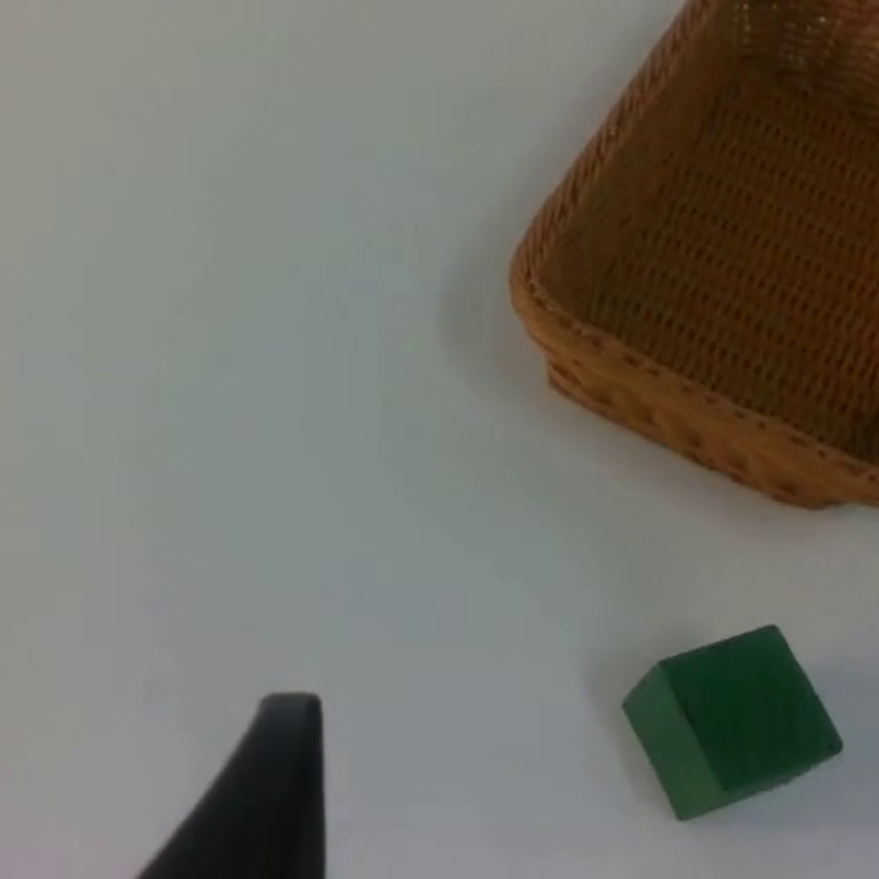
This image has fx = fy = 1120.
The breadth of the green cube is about 7cm.
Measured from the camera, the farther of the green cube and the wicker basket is the wicker basket.
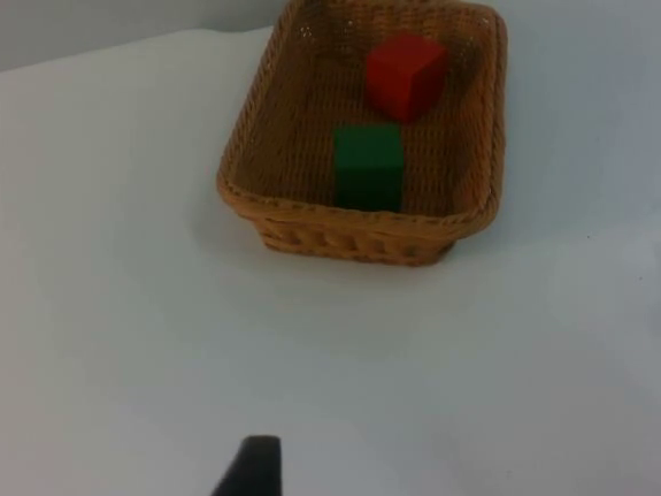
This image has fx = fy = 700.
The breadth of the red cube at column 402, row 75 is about 7cm.
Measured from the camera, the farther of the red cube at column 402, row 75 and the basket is the red cube.
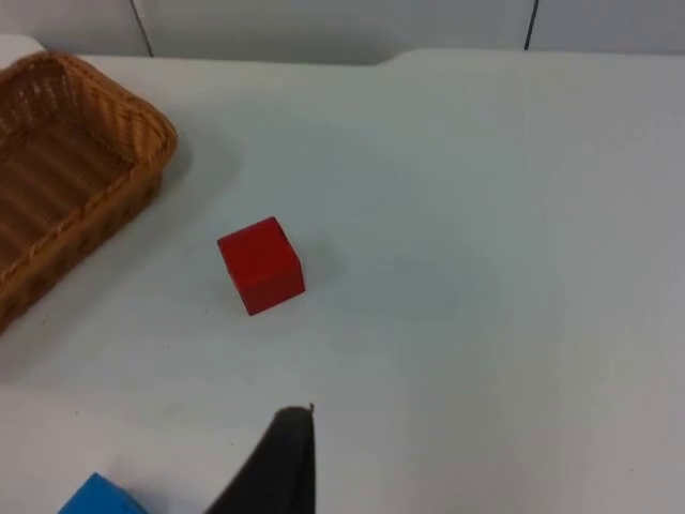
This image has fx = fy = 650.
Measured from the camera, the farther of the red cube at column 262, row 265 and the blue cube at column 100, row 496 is the red cube.
